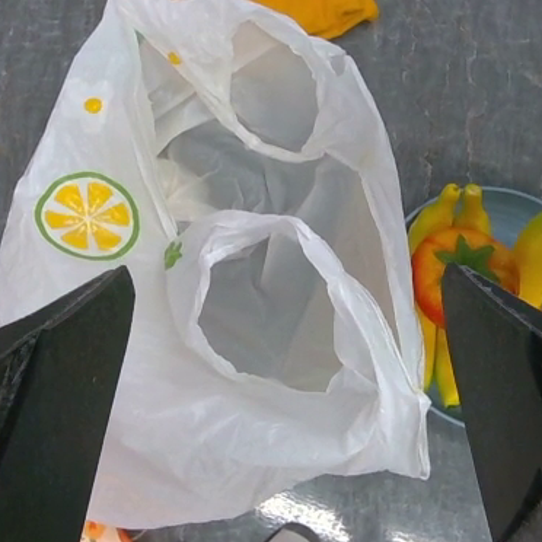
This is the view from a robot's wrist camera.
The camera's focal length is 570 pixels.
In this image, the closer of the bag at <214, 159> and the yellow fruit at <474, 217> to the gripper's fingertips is the yellow fruit.
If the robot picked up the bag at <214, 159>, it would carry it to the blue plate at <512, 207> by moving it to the right in the frame.
